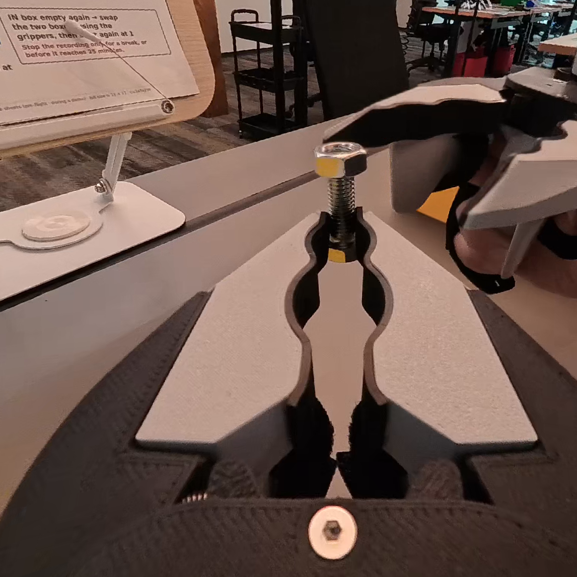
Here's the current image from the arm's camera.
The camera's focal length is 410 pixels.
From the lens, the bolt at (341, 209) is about 0.136 meters away.
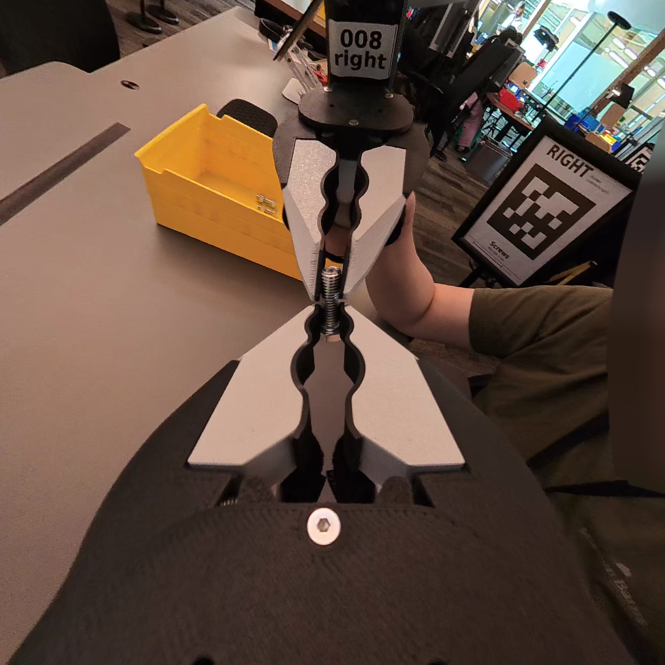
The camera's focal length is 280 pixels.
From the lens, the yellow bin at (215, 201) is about 0.368 meters away.
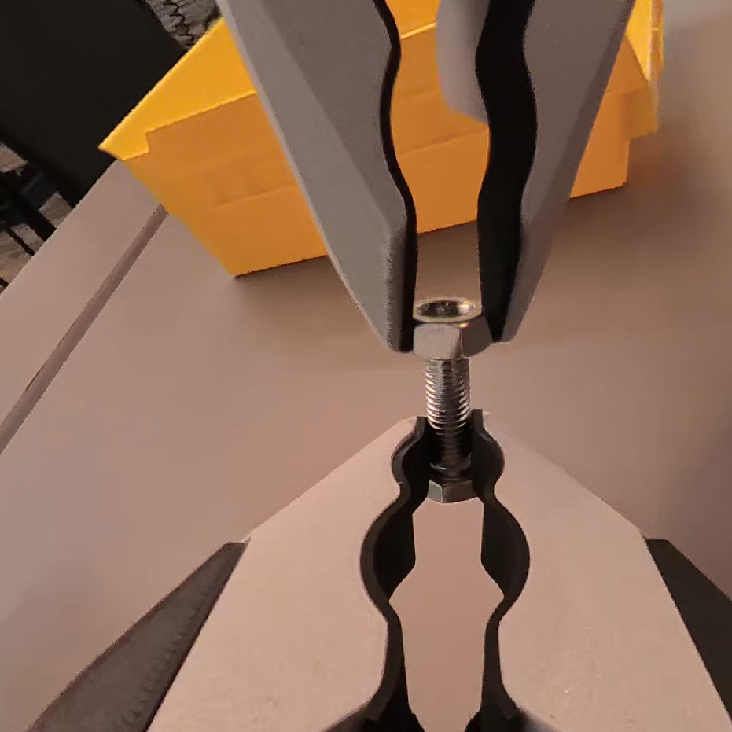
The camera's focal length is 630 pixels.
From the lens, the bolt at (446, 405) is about 0.132 meters away.
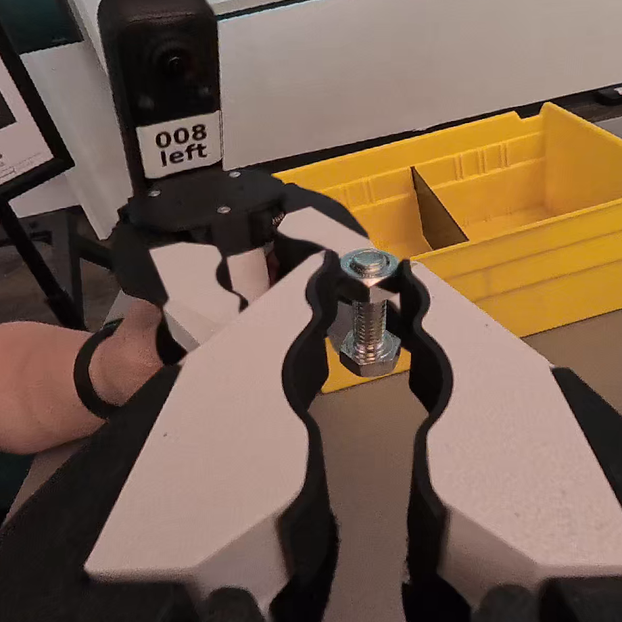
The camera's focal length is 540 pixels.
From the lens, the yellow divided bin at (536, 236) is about 0.336 meters away.
